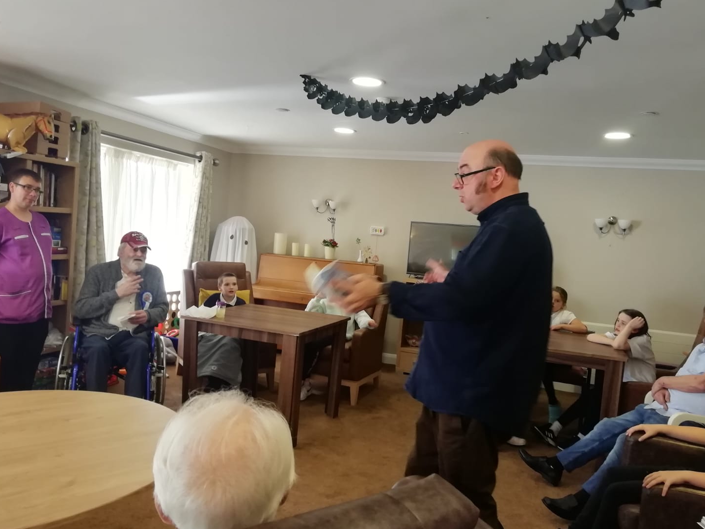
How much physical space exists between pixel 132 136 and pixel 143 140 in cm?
12

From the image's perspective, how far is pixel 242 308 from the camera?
147 inches

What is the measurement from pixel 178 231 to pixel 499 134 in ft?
10.7

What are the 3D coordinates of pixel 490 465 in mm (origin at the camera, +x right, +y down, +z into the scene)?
(383, 557, 1473)

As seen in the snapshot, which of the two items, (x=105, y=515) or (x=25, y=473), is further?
(x=105, y=515)

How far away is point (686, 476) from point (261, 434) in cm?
155

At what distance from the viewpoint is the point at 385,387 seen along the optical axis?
183 inches

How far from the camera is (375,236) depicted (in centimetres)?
567

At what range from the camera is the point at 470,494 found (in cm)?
148

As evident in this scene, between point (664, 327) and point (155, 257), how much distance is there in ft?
15.8

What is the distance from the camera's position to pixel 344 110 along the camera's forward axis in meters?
3.14

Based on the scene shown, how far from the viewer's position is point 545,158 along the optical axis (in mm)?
5040

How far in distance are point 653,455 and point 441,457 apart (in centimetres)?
116

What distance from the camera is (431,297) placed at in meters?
1.31

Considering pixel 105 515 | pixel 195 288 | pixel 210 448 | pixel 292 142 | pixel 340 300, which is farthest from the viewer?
pixel 292 142

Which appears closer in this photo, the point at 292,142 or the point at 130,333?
the point at 130,333

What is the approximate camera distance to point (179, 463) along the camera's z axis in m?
0.85

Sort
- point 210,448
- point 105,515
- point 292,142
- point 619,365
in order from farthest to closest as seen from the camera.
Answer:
point 292,142 > point 619,365 > point 105,515 > point 210,448

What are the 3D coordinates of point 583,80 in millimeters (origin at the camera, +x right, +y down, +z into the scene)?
(1190, -947, 2675)

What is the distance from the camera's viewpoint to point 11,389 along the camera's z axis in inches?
122

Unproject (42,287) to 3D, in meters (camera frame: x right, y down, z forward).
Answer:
(-1.87, 0.14, 3.23)

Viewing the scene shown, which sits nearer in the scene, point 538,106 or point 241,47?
point 241,47

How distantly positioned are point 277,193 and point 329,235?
2.64ft
